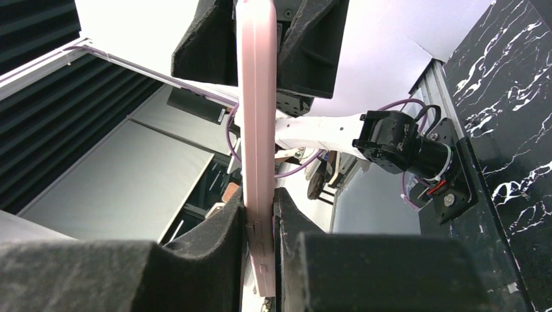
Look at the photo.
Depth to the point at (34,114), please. 93.9 inches
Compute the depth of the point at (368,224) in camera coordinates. 26.4 inches
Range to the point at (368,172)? 32.2 inches
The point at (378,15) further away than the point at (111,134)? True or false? false
